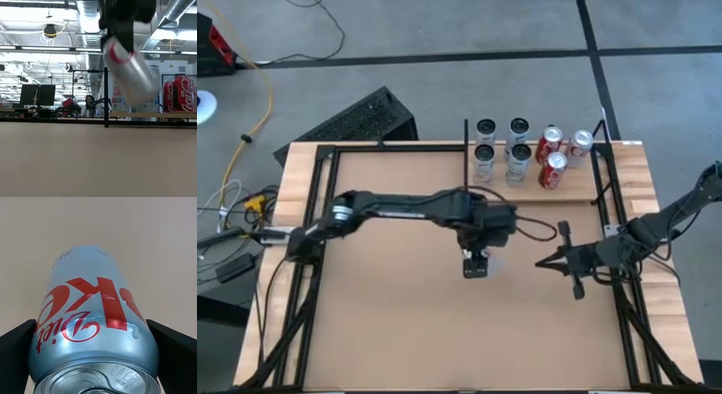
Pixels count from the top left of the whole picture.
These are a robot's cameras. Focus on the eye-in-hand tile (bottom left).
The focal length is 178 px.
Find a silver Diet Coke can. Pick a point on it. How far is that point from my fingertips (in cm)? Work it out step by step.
Where the fingertips would meet: pixel (90, 328), depth ≈ 11.0 cm
Silver Diet Coke can: pixel (92, 331), depth ≈ 6.8 cm
Ahead = object depth - fingertip depth = 6.8 - 11.0 = -4.2 cm
Right of the fingertips ≈ -0.3 cm
Down from the fingertips ≈ -0.6 cm
Total distance = √(ahead² + right² + down²) = √((-4.2)² + (-0.3)² + (-0.6)²) = 4.3 cm
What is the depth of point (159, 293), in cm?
24.5
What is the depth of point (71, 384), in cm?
6.8
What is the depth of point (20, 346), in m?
0.079
